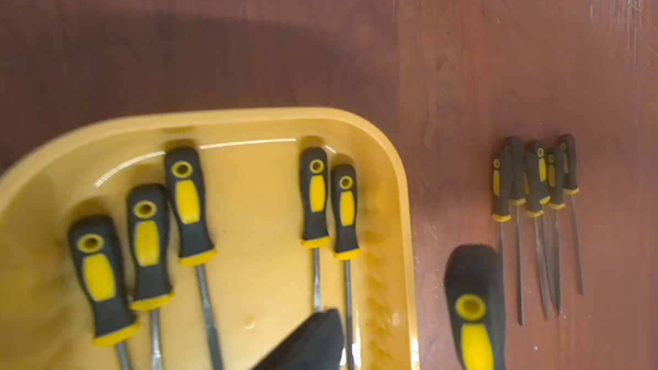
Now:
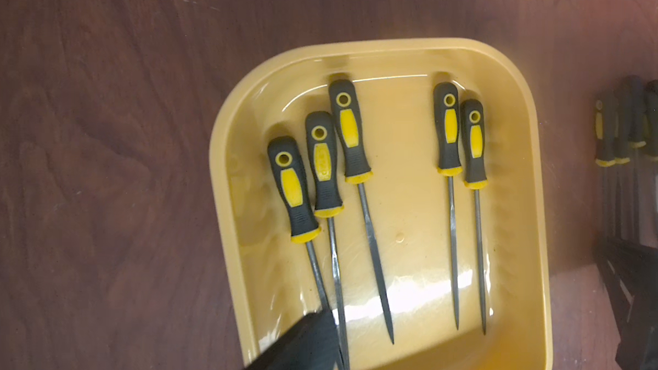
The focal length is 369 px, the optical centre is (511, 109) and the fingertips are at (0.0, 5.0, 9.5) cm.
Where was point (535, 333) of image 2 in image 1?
out of view
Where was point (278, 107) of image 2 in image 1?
[90, 181]
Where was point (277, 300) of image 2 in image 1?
out of view
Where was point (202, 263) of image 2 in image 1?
out of view
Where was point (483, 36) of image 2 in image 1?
[357, 102]
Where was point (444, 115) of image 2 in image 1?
[310, 182]
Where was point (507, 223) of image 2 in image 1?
[379, 294]
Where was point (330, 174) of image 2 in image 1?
[156, 257]
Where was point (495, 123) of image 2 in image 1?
[369, 189]
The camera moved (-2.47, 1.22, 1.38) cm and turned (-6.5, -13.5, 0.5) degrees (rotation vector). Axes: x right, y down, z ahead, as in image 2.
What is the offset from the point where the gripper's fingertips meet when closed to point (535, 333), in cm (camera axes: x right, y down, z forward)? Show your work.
Match in image 1: out of view, so can't triangulate
Estimated depth ≈ 25.6 cm
Right of the camera ≈ 1.7 cm
Down from the camera ≈ 14.5 cm
From the fingertips = (right, down, depth) - fingertips = (1.7, 14.5, 25.6) - (0.0, 5.0, 9.5) = (1.7, 9.5, 16.1) cm
Between the fingers? no
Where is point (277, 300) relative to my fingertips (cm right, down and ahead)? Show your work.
Match in image 1: out of view, so can't triangulate
Estimated depth ≈ 21.6 cm
Right of the camera ≈ -13.7 cm
Down from the camera ≈ 10.5 cm
From the fingertips = (right, down, depth) - fingertips = (-13.7, 10.5, 21.6) - (0.0, 5.0, 9.5) = (-13.7, 5.5, 12.1) cm
Between the fingers? no
